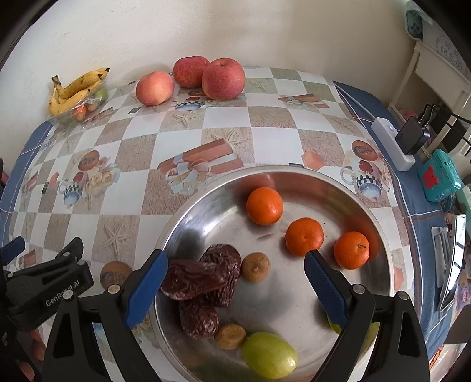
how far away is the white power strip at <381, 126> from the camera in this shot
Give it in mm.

Roughly 230 mm.

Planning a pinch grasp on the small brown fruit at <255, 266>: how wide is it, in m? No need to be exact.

I'd put it at 0.02 m.

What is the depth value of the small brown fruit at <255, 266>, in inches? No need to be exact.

5 in.

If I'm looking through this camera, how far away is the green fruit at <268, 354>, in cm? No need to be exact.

Maybe 9 cm.

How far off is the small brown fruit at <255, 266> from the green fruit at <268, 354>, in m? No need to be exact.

Straight line: 0.07 m.

